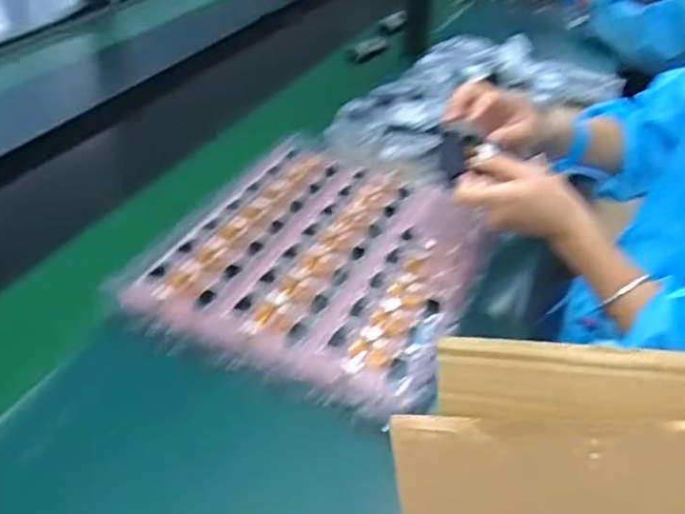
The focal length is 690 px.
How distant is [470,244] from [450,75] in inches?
16.05

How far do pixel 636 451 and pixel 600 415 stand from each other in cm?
2.0

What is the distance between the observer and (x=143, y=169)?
1.258m

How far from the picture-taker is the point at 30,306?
0.703 metres

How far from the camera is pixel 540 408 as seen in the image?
31.5 centimetres

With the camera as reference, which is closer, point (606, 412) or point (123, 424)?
point (606, 412)

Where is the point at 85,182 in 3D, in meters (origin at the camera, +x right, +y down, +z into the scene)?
(-0.415, -0.120, 1.115)

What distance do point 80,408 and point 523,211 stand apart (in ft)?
1.369

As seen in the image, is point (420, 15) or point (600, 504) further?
point (420, 15)

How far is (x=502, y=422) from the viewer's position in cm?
32.1

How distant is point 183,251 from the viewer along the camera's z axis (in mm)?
680

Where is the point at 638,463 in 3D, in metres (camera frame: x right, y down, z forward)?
(0.125, 0.087, 0.293)

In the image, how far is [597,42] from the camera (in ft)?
4.311

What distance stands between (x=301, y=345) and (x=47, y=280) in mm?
307

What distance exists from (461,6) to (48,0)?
2.857ft

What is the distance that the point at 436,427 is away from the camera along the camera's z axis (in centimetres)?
33.1

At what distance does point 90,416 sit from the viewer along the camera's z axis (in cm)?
52.7

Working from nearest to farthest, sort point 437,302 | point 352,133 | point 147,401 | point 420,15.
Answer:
point 147,401
point 437,302
point 352,133
point 420,15

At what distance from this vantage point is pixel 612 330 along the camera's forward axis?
25.54 inches

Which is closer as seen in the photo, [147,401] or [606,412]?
[606,412]

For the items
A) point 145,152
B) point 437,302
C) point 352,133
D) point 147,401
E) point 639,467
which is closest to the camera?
point 639,467

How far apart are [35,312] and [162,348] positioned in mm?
205

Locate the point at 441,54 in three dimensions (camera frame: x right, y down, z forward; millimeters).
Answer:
(167, -340, 1167)
